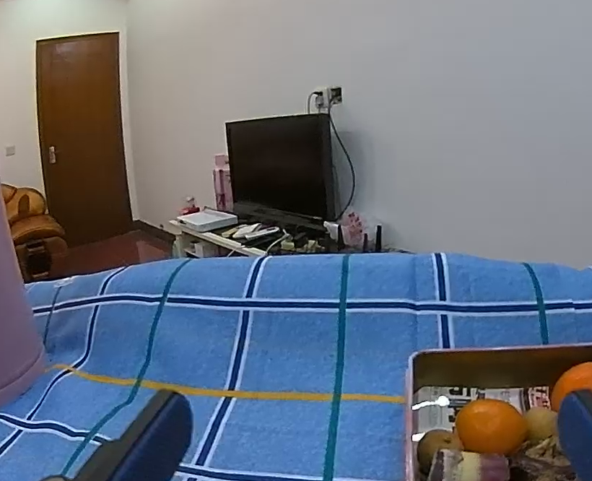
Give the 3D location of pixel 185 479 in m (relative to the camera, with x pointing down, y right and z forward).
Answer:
(0.134, -0.069, 0.223)

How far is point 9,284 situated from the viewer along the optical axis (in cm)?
32.5

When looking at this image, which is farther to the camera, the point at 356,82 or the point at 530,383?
the point at 356,82

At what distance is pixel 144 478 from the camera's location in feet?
0.267

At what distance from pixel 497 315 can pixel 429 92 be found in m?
1.336

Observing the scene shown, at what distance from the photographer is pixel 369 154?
1755 mm

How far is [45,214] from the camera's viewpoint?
3.255 metres

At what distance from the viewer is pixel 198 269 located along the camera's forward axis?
40.2cm

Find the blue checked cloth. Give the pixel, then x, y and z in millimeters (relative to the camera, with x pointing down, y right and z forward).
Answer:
(270, 351), at (84, -21, 333)

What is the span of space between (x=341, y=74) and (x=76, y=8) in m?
3.468

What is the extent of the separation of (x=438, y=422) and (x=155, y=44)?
3.810 m

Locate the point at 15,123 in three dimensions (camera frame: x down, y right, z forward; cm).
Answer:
(-112.5, -271.1, 349.0)

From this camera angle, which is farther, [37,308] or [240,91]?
[240,91]

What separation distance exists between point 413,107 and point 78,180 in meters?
3.586

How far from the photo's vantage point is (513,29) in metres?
1.157

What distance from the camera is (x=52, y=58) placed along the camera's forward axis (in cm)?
358.6

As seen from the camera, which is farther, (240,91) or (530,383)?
(240,91)

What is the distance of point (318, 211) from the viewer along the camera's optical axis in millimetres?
1855
